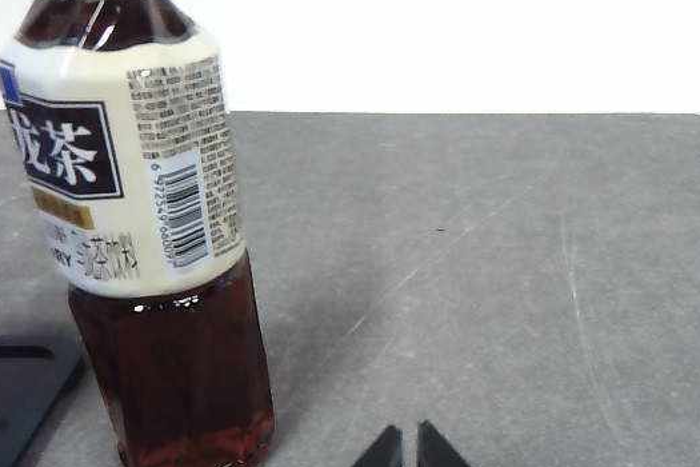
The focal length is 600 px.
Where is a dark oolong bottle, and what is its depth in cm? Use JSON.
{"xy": [155, 247], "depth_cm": 18.5}
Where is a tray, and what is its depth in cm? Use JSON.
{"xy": [10, 395], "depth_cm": 28.7}
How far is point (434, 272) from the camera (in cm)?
39.9
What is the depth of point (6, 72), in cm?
16.2
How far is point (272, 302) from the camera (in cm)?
36.5
